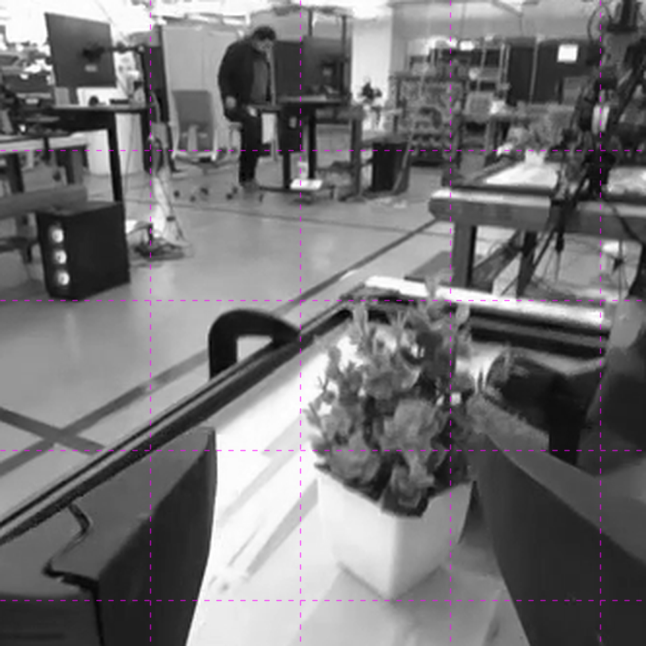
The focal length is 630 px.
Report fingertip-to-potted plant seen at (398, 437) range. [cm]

20.2

